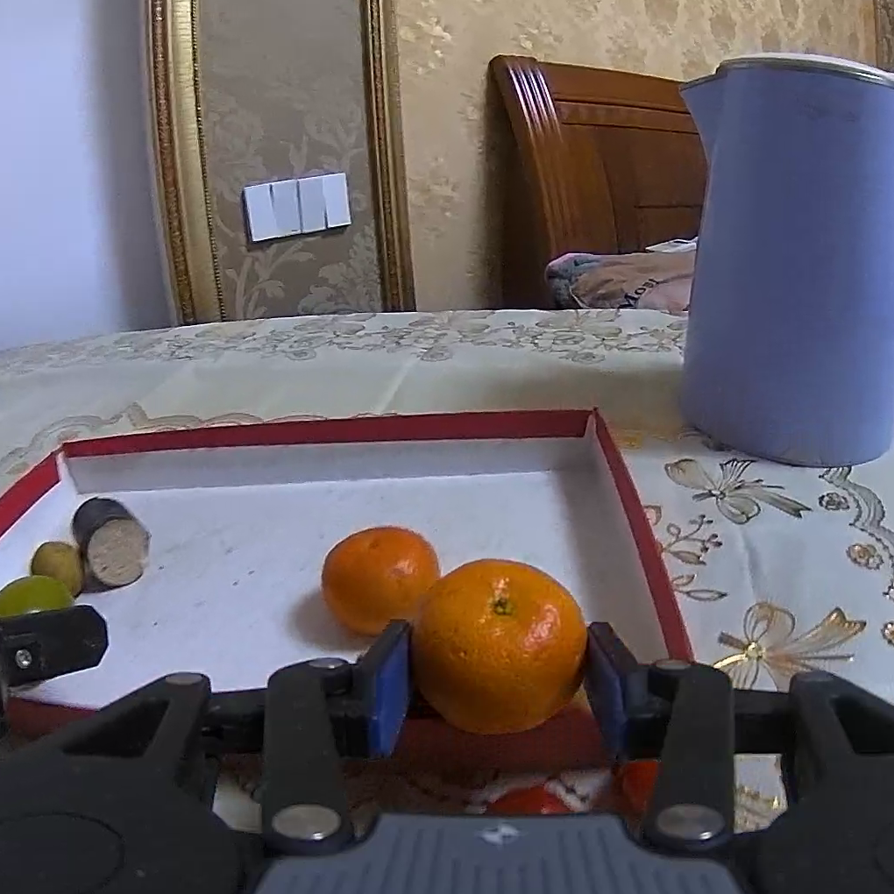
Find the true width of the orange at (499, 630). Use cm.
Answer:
4 centimetres
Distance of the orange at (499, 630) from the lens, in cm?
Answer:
13 centimetres
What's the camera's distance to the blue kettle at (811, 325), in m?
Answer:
0.32 metres
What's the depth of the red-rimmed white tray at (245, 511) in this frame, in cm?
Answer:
33 centimetres
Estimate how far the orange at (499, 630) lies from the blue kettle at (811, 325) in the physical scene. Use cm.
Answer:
29 centimetres
